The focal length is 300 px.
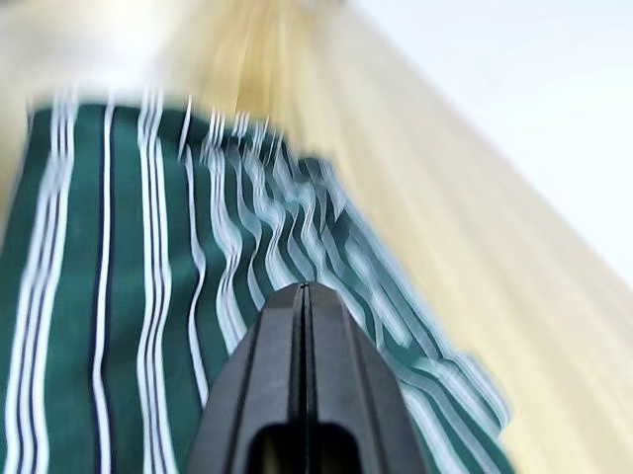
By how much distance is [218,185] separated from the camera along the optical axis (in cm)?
20.4

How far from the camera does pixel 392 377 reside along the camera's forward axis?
0.063 metres

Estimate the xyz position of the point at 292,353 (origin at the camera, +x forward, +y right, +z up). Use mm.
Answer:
(64, -5, -21)

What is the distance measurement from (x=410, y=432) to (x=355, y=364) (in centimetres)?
1.5

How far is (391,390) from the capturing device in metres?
0.061

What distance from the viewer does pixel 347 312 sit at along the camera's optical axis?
0.075 metres

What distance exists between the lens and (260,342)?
0.067 meters

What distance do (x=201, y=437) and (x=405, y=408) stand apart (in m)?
0.039

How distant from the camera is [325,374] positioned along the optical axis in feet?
0.198

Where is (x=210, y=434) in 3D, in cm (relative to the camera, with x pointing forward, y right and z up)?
(5.5, -1.9, -3.3)

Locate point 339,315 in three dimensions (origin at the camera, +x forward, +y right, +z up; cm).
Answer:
(7.3, 0.6, -1.5)

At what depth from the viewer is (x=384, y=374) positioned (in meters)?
0.063

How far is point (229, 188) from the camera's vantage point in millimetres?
208

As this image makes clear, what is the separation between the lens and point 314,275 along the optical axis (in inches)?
7.81
